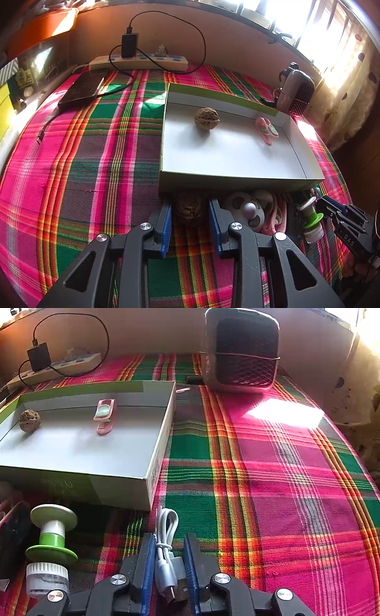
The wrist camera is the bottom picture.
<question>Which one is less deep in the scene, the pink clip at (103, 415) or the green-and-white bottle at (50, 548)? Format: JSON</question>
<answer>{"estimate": "green-and-white bottle"}</answer>
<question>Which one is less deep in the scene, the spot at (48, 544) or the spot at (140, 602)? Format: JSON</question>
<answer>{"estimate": "spot at (140, 602)"}</answer>
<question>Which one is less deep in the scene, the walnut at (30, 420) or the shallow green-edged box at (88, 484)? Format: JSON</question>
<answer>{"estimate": "shallow green-edged box"}</answer>
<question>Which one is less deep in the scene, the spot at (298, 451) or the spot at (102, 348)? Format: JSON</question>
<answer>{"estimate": "spot at (298, 451)"}</answer>
